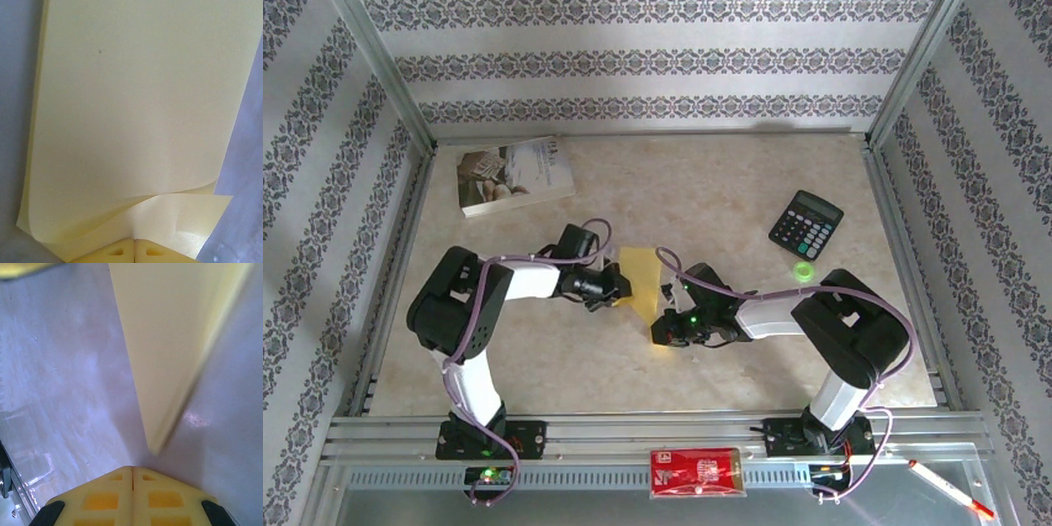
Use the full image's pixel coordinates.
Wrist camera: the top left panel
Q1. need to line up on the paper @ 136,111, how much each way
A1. Move 0.0 inches to the right and 2.1 inches up to align with the paper @ 136,111.

